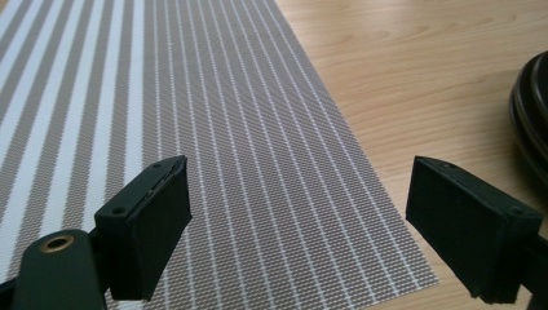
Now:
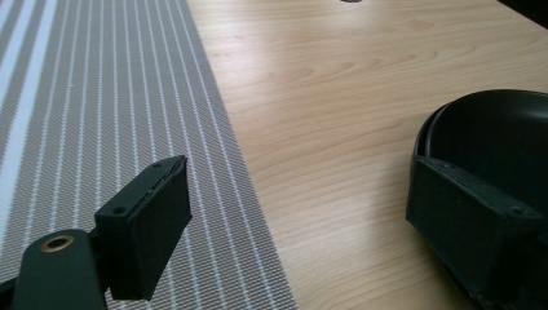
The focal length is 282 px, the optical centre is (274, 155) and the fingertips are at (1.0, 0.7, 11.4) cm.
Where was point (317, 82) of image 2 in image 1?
[394, 42]
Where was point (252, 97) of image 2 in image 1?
[336, 54]
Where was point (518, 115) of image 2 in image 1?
out of view
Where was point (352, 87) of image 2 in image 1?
[430, 47]
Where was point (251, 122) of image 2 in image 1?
[337, 75]
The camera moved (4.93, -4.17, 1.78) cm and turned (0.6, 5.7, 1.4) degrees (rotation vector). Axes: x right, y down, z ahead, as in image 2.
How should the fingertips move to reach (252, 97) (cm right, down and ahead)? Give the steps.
In image 1: (336, 54)
Lens distortion: small
Without the rotation = (336, 54) rotated by (-0.6, -5.7, -1.4) degrees = (305, 58)
Parallax in x = 305 − 252 = 53 px
Pixels from centre = 305 − 274 = 31 px
Depth = (focal length × move right − pixels from centre × move ahead) / parallax = (282 × 4.93 − 31 × 1.78) / 53 = (1390.26 − 55.18) / 53 = 1335.08 / 53 = 25.2 cm
Right of the camera = (x − centre x) × depth / focal length = (252 − 274) × 25.2 / 282 = -2.0 cm
Down from the camera = (y − centre y) × depth / focal length = (97 − 155) × 25.2 / 282 = -5.2 cm
Offset = (right, down, depth) − fingertips = (-2.0, -5.2, 25.2) − (1.0, 0.7, 11.4) = (-3.0, -5.9, 13.8) cm
Between the fingers? no
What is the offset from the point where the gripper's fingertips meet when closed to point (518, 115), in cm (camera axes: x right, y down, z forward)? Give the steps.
In image 1: out of view, so can't triangulate
Depth ≈ 22.0 cm
Right of the camera ≈ 19.4 cm
Down from the camera ≈ -3.1 cm
Offset = (right, down, depth) − fingertips = (19.4, -3.1, 22.0) − (1.0, 0.7, 11.4) = (18.4, -3.8, 10.6) cm
Between the fingers? no
